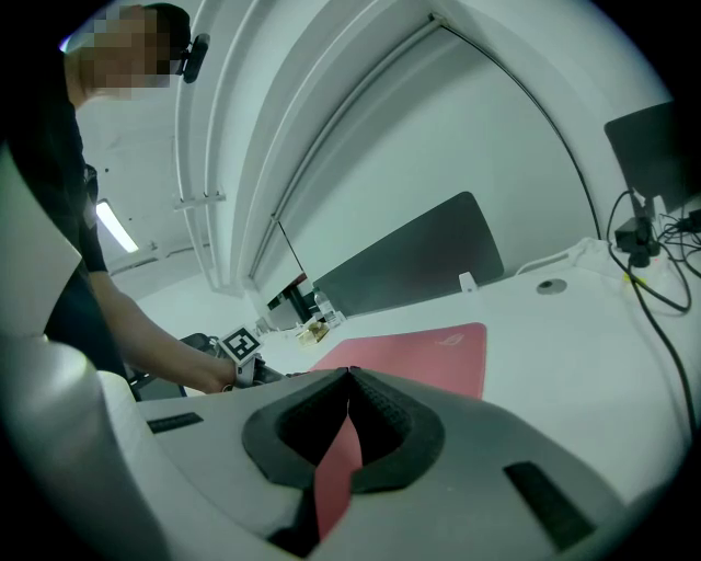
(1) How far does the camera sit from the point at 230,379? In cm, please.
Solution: about 22.5 centimetres
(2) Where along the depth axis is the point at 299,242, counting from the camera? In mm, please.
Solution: about 1403 millimetres
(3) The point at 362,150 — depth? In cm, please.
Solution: about 72.7 centimetres
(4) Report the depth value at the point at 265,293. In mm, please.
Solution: about 2633 millimetres
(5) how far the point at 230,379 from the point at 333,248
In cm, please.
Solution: about 100.6 centimetres
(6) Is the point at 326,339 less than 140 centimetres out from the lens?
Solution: yes
